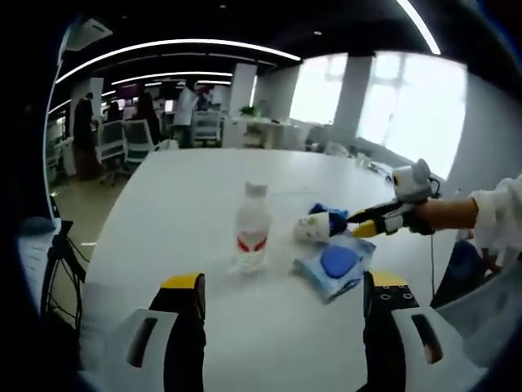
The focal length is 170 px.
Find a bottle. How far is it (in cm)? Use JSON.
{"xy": [253, 218], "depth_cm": 24.5}
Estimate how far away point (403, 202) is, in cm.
27.2
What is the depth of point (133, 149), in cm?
142.1
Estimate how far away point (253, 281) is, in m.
0.291
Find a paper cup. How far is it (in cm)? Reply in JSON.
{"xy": [312, 228], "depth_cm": 37.4}
